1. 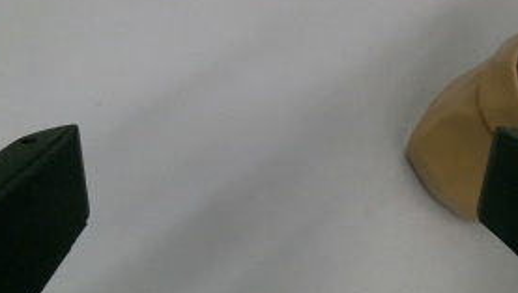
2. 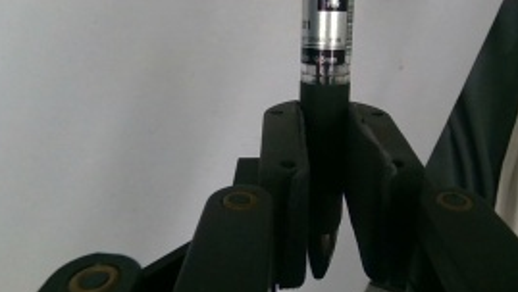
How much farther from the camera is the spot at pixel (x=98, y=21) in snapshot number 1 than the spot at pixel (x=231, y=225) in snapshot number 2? 6.3 inches
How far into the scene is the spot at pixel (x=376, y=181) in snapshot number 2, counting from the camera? 3.2 inches
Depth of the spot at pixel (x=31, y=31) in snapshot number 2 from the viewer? 8.3 inches
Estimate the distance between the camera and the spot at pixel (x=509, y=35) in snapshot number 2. 10.5 inches
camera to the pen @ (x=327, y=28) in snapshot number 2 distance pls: 3.8 inches
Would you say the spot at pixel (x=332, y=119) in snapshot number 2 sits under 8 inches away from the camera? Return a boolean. true
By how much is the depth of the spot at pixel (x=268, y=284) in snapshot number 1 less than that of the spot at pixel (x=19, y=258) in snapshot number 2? 1.4 inches
